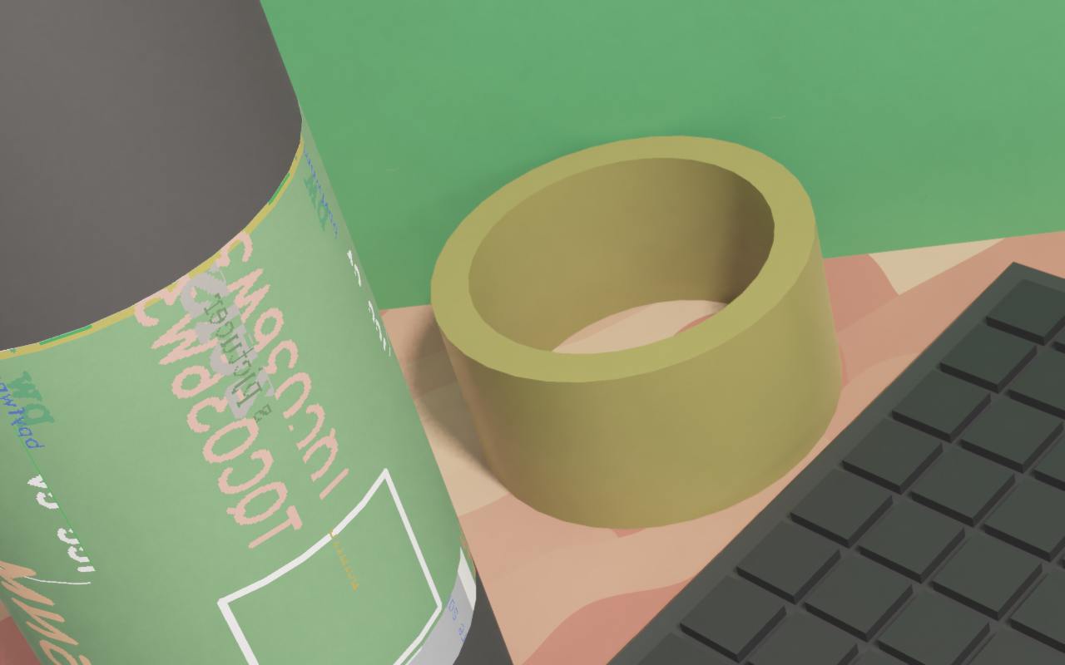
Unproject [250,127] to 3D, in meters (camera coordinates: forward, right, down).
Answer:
(0.290, -0.045, -0.033)

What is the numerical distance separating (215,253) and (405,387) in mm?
73

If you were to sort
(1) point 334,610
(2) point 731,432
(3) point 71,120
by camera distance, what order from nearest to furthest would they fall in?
(3) point 71,120, (1) point 334,610, (2) point 731,432

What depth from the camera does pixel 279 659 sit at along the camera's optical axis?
1.090ft

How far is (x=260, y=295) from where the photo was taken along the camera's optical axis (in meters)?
0.298

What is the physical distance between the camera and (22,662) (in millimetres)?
455

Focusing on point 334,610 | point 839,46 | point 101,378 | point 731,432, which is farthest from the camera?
point 839,46

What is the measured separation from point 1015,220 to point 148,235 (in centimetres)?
27.8

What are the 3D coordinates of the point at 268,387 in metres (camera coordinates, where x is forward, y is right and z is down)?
(0.305, -0.044, 0.009)

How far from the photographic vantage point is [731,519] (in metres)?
0.434

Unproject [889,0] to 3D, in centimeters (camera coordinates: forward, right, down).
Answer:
(44.6, 8.7, -8.1)

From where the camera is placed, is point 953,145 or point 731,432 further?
point 953,145

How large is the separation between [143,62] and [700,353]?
174mm

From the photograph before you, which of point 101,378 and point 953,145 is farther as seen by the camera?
point 953,145

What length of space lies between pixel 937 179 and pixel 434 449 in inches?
5.88

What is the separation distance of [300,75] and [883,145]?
0.503ft

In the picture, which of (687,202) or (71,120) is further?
(687,202)

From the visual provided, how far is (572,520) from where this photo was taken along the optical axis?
445mm

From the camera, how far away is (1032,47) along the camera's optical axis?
1.477ft

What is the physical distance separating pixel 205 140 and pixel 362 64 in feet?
0.655

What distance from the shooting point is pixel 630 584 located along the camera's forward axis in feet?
1.396

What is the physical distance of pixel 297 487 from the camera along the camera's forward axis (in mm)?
317

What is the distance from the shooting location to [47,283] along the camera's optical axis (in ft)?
0.904
